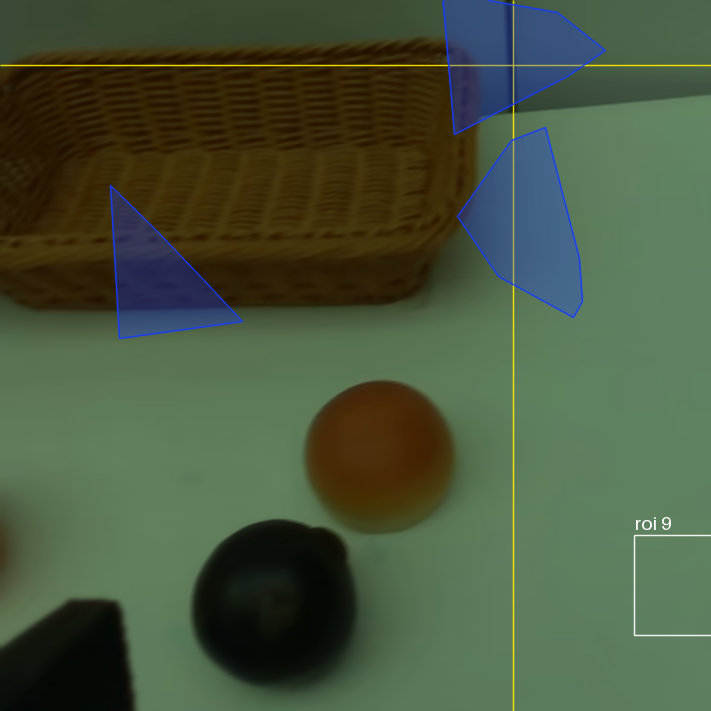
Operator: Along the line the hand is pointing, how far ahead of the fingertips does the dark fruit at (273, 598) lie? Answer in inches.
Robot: 8.5 inches from the fingertips.
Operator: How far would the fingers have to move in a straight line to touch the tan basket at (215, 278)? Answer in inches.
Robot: The fingertips are 17.2 inches from the tan basket at (215, 278).
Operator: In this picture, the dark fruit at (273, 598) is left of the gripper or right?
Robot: The dark fruit at (273, 598)? left.
